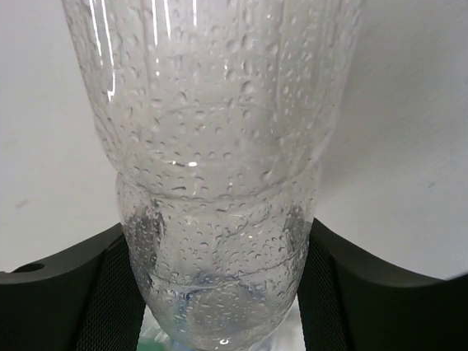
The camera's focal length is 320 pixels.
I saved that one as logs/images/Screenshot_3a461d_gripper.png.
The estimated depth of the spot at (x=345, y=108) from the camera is 225 mm.
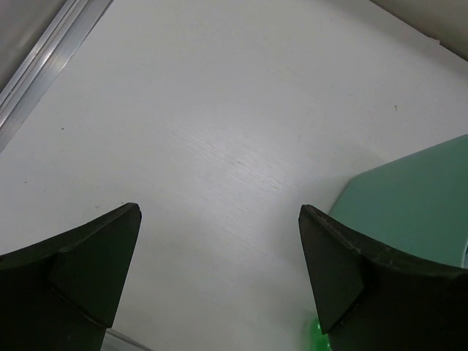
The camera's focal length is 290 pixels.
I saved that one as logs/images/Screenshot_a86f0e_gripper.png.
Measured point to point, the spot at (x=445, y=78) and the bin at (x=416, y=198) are 406 mm apart.
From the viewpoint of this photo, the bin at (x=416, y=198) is 270 mm away.
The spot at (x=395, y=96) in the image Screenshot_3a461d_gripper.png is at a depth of 214 mm.
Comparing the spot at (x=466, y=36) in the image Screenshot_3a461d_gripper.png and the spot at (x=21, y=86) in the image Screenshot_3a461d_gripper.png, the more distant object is the spot at (x=21, y=86) in the image Screenshot_3a461d_gripper.png.
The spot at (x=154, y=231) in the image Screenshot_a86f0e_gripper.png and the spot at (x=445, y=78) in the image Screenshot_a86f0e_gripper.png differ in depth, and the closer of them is the spot at (x=154, y=231) in the image Screenshot_a86f0e_gripper.png.
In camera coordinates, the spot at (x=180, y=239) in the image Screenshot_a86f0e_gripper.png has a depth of 421 mm.
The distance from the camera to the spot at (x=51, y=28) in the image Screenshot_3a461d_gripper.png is 238 mm.
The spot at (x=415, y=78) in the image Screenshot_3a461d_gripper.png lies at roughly 206 mm from the camera.
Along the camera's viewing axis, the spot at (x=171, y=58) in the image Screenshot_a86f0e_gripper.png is 457 mm out.
